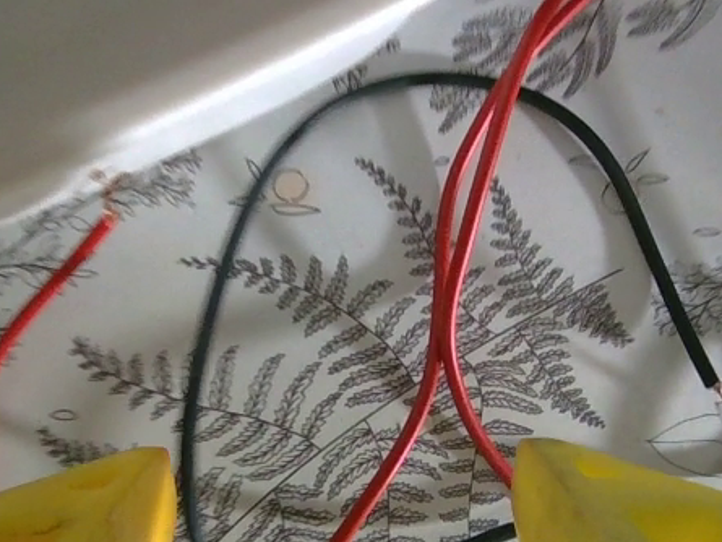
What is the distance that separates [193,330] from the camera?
133 mm

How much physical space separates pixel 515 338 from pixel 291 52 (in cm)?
8.9

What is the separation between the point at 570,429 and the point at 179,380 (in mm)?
85

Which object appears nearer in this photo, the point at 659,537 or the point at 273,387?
the point at 659,537

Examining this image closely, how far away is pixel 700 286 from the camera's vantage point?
0.144 metres

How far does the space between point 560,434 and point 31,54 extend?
5.48 inches

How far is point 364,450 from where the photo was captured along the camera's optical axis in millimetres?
136

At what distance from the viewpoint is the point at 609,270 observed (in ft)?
0.465

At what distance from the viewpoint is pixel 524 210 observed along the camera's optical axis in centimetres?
14.0

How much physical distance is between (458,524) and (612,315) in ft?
0.185

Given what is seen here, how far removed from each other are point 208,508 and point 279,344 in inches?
1.47

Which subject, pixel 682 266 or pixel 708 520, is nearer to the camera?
pixel 708 520

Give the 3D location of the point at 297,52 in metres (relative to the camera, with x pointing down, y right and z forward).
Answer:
(-0.025, -0.007, 0.072)

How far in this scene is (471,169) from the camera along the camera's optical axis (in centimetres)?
13.9

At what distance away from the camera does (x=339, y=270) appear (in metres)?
0.136

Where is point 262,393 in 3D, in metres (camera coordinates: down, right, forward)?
(0.026, -0.021, 0.134)

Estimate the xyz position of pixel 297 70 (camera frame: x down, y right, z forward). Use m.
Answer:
(-0.041, -0.013, 0.128)

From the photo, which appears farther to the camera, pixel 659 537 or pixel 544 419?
pixel 544 419

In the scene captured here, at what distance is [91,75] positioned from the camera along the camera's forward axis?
0.421 feet

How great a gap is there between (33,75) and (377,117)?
7.3 cm

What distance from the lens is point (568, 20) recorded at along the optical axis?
0.139 meters
